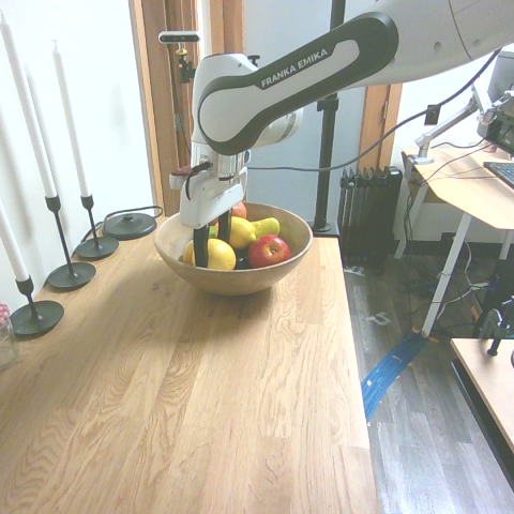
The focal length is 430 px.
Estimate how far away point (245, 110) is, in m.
0.52
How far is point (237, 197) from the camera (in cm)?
78.7
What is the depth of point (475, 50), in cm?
43.9
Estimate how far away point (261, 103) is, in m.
0.51
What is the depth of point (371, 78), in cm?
46.7
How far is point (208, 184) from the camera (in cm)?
66.2
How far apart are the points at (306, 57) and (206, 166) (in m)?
0.24
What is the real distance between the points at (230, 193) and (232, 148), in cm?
20.3
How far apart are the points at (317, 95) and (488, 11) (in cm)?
16.9
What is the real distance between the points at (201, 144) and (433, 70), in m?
0.33
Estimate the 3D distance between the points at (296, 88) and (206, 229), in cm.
28.3
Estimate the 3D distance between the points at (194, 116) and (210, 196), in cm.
12.8
